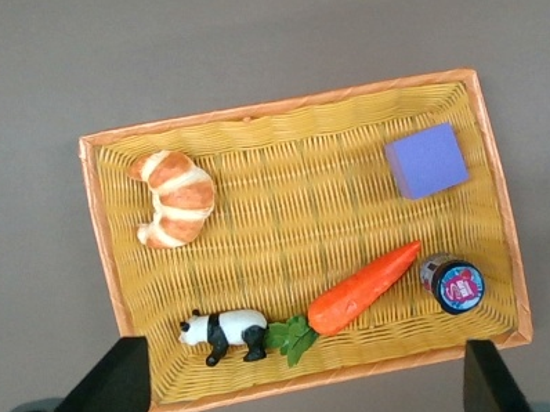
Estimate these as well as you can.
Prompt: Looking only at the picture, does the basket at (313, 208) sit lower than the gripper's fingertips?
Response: No.

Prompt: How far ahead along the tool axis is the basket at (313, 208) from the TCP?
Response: Approx. 16.6in.

